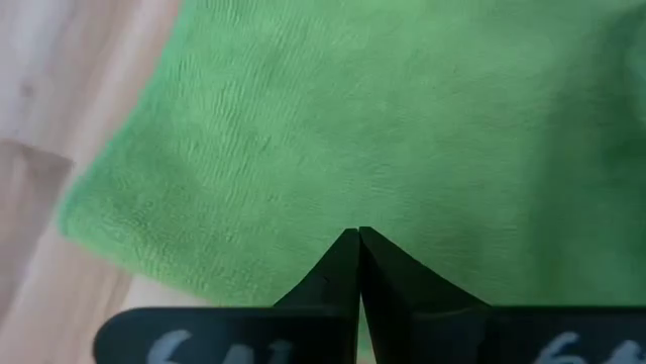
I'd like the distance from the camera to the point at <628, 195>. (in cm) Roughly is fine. It's about 13 cm away.
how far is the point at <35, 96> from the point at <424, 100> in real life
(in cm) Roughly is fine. They're about 17 cm apart.
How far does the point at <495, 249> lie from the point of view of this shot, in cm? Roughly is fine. Around 12 cm.
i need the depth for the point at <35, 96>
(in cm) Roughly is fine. 15 cm or so.
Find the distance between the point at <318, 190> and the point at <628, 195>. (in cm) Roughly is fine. My estimate is 12 cm.
